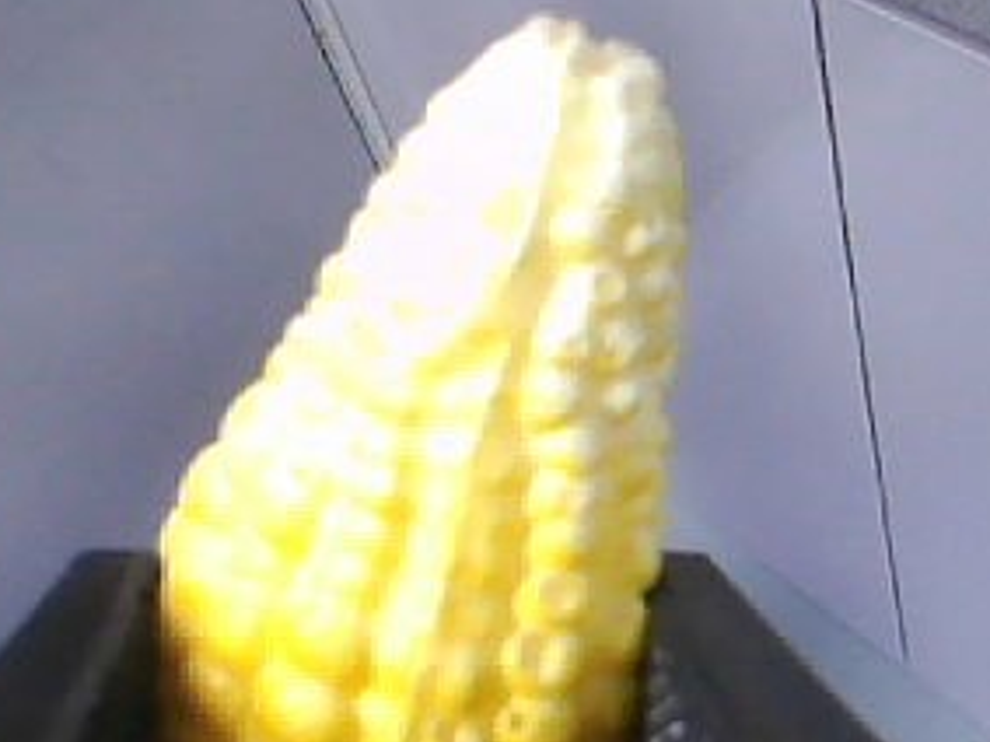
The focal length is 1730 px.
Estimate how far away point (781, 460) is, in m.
0.940
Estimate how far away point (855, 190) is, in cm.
69.3
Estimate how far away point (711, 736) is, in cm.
9.0
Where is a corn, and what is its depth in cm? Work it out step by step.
Location: (411, 547)
Opposite edges: (165, 570), (643, 597)
Size in pixels = √((643 - 165)² + (597 - 570)²) = 479 px
True size ≈ 2.9 cm
Depth = focal length × true size / size in pixels = 1730 × 2.9 / 479 = 10.5 cm
